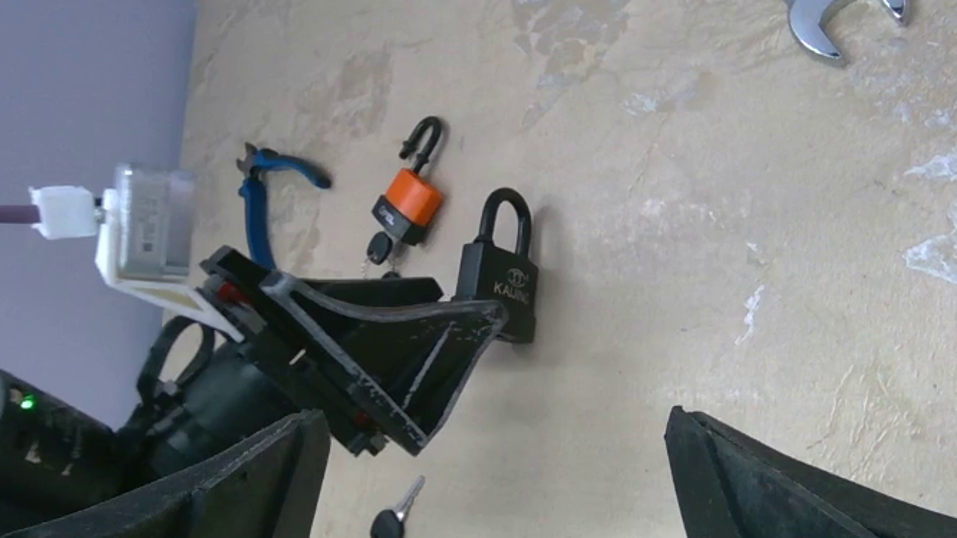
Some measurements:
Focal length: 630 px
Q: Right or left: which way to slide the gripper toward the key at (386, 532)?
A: From the hand's current position, the key at (386, 532) is to the left.
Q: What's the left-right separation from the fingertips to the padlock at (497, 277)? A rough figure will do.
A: The left-right offset of the padlock at (497, 277) with respect to the end effector is 3 millimetres to the left.
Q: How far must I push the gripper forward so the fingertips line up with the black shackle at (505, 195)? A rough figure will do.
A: The along-axis distance from the fingertips to the black shackle at (505, 195) works out to 215 millimetres.
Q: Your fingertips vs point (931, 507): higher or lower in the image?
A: The fingertips are higher in the image.
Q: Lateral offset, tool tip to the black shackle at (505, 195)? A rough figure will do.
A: Seen from the wrist camera, the black shackle at (505, 195) is offset from the fingertips by 2 millimetres to the right.
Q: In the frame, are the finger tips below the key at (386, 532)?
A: No.
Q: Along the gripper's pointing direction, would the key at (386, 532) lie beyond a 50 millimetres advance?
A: yes
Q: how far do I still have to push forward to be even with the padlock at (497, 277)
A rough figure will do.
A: For the fingertips to be even with the padlock at (497, 277), the arm must advance 168 millimetres.
